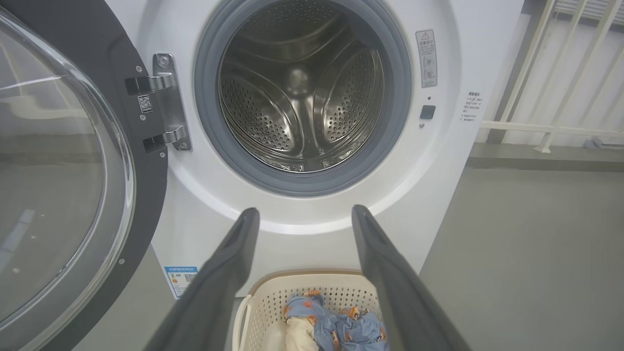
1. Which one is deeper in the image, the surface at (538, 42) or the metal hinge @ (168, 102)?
The surface at (538, 42) is the farther one.
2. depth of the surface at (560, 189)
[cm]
The camera is 119.0 centimeters from the surface at (560, 189).
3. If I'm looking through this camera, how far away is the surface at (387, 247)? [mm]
Estimated at 78 millimeters.
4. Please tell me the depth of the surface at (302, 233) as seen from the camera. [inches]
Estimated at 19.3 inches.
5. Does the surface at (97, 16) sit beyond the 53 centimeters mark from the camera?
no
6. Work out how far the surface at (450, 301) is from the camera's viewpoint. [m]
0.620 meters, roughly.
